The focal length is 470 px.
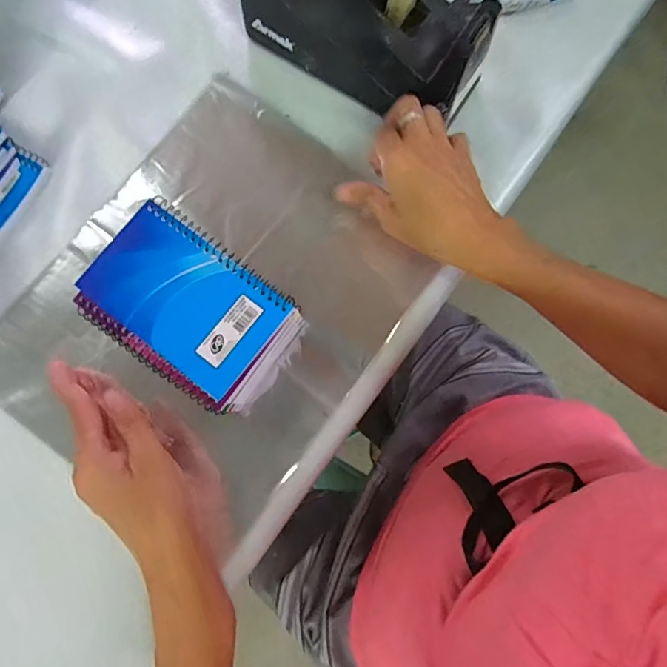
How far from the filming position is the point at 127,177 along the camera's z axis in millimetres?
398

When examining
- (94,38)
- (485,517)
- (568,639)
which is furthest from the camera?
(94,38)

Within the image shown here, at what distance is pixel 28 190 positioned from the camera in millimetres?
391

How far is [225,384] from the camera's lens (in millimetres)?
314

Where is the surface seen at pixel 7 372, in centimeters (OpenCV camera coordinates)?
(-25.5, 3.0, 36.3)

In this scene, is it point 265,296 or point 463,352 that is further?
point 463,352

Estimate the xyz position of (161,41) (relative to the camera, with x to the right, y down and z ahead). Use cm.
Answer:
(-15.8, -26.7, 42.2)

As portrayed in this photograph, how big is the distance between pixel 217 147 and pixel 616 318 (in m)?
0.334

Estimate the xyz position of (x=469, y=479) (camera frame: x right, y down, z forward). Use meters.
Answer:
(0.112, 0.121, 0.401)

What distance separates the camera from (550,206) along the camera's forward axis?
138.6 cm

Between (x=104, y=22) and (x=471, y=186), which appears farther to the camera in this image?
(x=104, y=22)

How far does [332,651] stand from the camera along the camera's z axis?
1.551 feet

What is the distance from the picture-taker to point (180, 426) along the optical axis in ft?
1.336

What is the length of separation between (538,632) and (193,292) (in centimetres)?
27.6

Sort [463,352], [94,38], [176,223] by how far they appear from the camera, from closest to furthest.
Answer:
[176,223]
[94,38]
[463,352]

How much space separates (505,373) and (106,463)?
41.5 centimetres

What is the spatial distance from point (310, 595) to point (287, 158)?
42.6cm

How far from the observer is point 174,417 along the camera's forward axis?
1.332 feet

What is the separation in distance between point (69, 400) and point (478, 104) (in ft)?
1.344

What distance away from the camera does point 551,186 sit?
4.503ft

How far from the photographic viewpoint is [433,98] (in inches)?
14.39

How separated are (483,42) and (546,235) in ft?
3.807

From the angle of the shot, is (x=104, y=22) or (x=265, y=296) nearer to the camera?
(x=265, y=296)
